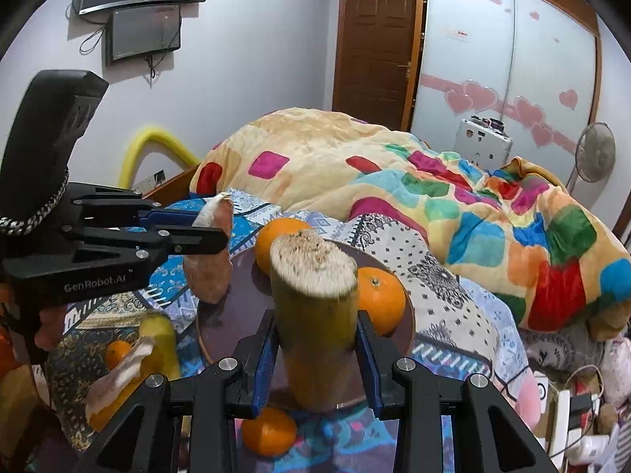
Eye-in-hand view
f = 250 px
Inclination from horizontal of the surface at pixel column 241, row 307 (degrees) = 10
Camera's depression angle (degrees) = 36
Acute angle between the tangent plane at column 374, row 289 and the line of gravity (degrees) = 79
